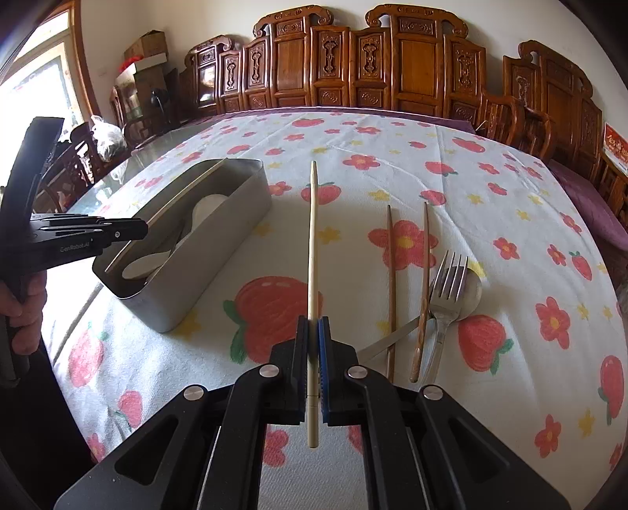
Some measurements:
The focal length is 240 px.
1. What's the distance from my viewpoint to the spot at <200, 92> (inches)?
52.9
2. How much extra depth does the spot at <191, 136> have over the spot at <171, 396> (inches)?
19.5
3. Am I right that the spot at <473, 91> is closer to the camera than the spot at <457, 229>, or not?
No.
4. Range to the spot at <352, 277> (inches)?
7.9
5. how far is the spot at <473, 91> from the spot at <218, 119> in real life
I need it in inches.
57.3
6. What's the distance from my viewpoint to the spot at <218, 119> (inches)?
48.8
